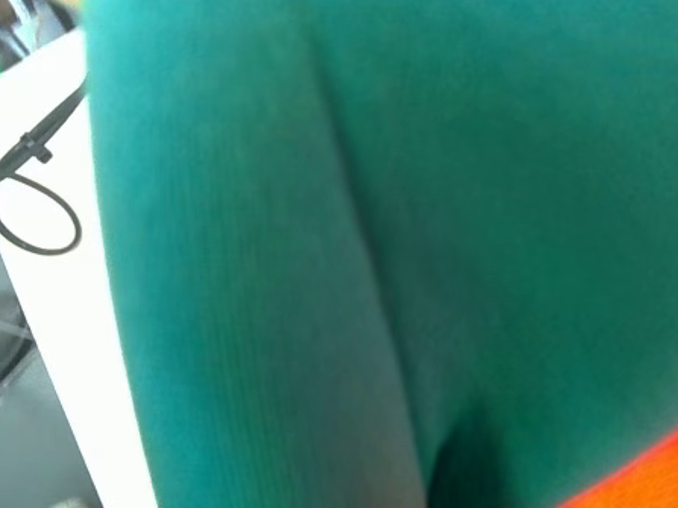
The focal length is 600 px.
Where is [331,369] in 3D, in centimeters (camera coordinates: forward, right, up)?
(5.1, -0.1, -1.0)

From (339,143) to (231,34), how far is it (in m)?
0.014

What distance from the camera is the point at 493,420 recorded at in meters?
0.062

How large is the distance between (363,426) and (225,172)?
2.5 centimetres

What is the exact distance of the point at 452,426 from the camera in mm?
61

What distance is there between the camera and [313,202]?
54mm

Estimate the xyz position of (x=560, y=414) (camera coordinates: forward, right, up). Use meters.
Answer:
(0.064, 0.023, -0.017)

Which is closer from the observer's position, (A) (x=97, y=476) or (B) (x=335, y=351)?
(B) (x=335, y=351)

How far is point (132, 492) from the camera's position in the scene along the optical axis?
11.06 inches

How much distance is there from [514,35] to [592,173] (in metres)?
0.016

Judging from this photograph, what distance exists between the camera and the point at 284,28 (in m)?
0.054

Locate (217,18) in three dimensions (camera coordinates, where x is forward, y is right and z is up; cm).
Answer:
(5.3, -1.1, 2.1)

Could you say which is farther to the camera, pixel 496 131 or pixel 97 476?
pixel 97 476

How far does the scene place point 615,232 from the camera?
0.064m

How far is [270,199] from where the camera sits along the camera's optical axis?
5.2cm

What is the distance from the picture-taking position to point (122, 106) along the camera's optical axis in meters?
0.054

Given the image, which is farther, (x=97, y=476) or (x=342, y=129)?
(x=97, y=476)

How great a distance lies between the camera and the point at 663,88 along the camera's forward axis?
0.069m

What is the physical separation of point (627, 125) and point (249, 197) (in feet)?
0.134
